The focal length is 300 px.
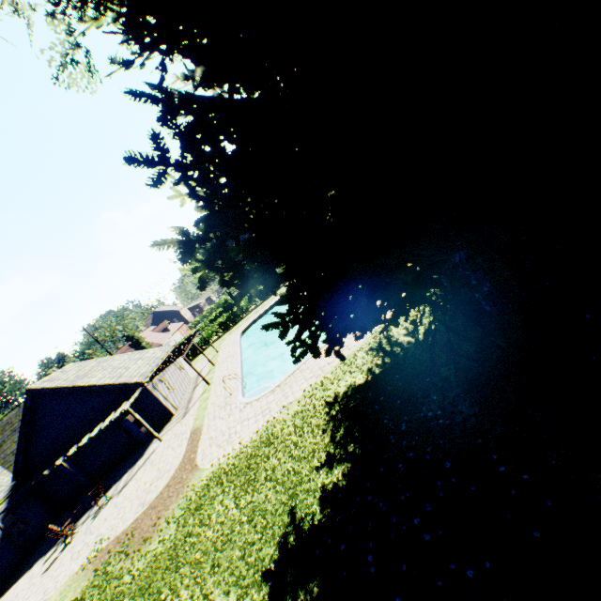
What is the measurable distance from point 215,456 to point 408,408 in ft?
28.8

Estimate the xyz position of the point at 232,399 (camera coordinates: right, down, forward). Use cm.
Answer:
(-379, 552, 1675)

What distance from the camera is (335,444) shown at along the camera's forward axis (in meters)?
8.20

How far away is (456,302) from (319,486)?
17.7ft

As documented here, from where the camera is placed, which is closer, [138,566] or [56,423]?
[138,566]

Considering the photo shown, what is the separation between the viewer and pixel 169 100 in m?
3.90

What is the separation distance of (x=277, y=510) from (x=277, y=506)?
3.4 inches

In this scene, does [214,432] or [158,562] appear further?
[214,432]

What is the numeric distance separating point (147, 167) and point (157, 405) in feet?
71.3

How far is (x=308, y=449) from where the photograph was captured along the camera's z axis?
28.8ft

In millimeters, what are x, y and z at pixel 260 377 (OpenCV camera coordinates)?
(-3246, 6300, 24438)

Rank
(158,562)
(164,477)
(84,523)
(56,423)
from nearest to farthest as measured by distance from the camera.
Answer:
(158,562)
(164,477)
(84,523)
(56,423)

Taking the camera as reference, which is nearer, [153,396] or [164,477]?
[164,477]

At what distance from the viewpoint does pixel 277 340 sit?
104 ft

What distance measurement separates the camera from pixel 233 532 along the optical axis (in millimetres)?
8062

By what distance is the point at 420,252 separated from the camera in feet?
12.7

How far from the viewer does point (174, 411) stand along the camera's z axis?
22172mm

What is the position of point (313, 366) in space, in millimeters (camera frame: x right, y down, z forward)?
(562, 2936, 13328)

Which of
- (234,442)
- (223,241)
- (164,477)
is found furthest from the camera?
(164,477)

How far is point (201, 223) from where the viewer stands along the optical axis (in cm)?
629

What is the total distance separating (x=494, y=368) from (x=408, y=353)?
4655 mm

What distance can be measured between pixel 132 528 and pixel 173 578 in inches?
209

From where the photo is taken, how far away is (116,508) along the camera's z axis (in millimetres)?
14805
